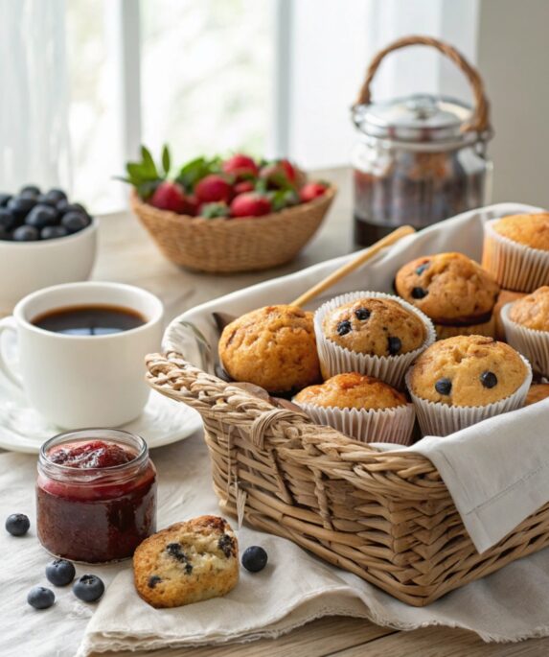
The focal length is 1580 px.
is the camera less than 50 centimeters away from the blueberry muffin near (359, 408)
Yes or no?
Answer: no
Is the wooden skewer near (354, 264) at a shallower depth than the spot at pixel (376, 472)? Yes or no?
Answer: no
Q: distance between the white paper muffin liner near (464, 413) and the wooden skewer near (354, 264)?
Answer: 215 millimeters
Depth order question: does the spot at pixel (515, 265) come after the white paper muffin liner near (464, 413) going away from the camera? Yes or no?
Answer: yes
